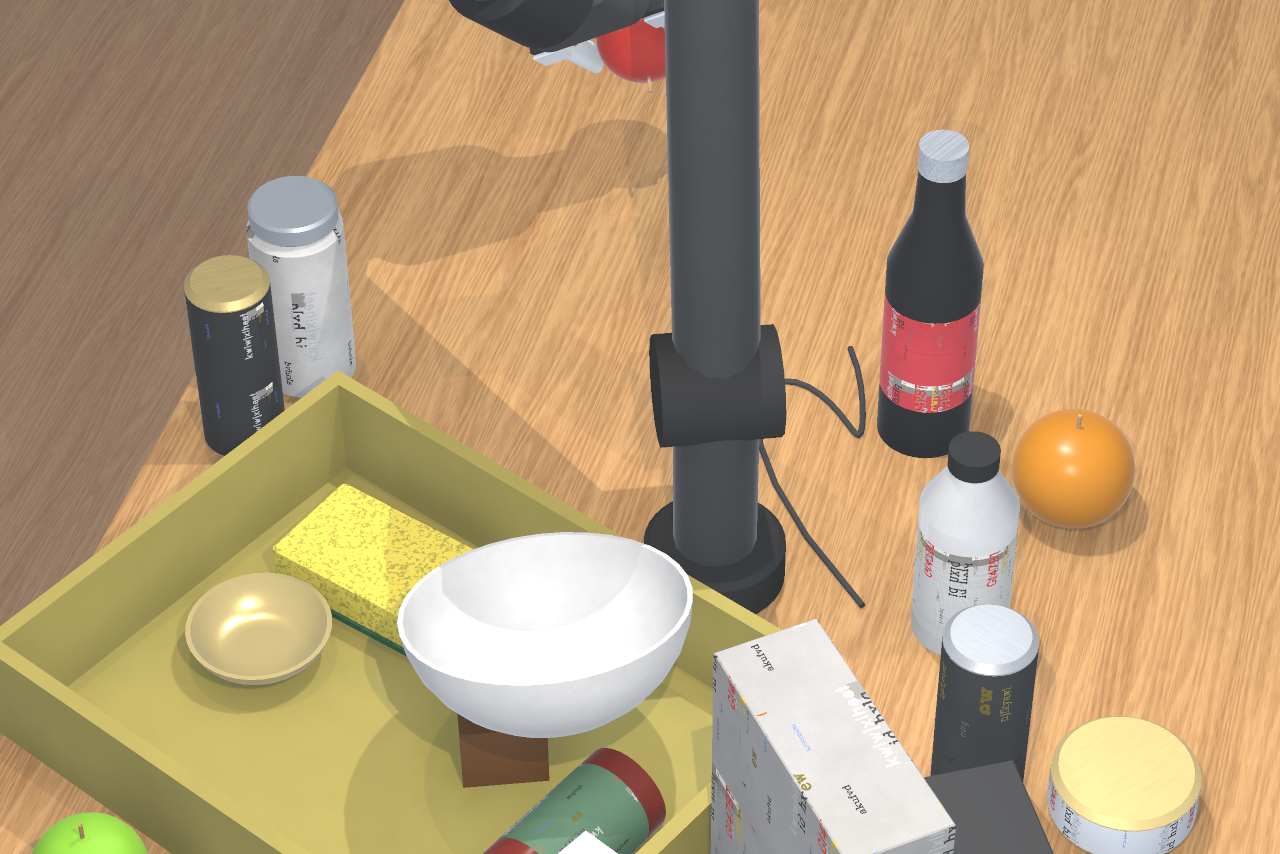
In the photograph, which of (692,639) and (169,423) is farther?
(169,423)

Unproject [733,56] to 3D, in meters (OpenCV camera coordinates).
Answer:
(0.050, -0.199, 1.706)

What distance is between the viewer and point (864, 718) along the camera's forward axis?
1.59 metres

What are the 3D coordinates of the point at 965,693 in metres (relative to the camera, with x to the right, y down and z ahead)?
(0.178, 0.146, 1.742)

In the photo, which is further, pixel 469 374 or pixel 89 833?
pixel 469 374

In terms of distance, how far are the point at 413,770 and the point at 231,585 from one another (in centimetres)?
17.5

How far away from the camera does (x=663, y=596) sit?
1.82 m

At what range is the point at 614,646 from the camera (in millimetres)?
1836

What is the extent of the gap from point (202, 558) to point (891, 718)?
432 mm

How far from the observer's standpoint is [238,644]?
6.277 feet

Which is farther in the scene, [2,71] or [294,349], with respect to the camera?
[2,71]

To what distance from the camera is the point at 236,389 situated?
199.2 centimetres

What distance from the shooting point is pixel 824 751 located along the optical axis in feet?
5.17

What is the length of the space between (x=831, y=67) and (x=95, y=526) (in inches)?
39.12

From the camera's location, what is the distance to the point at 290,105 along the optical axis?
346.5 centimetres

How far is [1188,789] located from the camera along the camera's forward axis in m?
1.79

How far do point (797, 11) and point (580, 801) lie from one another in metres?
0.83

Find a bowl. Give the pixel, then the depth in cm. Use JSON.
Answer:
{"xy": [547, 630], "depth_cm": 185.1}
